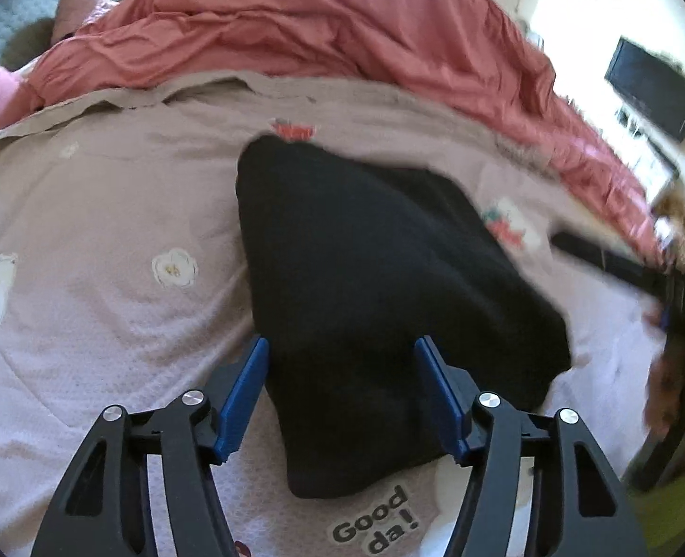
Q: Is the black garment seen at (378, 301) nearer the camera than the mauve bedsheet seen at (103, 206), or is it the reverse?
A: The black garment
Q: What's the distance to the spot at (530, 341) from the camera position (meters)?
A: 0.149 m
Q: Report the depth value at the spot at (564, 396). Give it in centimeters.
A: 17.5 cm
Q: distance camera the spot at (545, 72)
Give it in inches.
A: 19.7 in
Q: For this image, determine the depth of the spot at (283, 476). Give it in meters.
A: 0.118 m
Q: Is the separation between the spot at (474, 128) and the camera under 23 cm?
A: No
